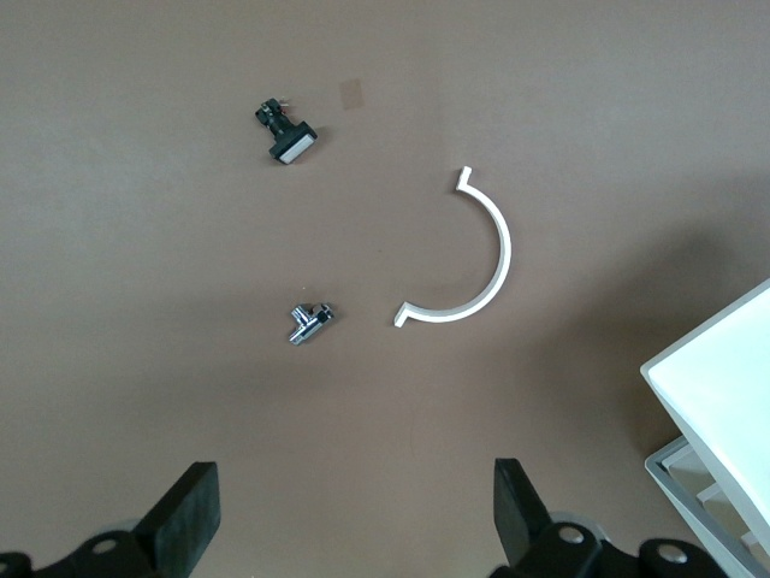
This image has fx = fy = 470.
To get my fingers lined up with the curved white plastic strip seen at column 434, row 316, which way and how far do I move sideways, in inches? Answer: right by 2.5 inches
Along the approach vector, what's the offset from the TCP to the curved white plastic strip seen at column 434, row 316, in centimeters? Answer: about 37.7 centimeters
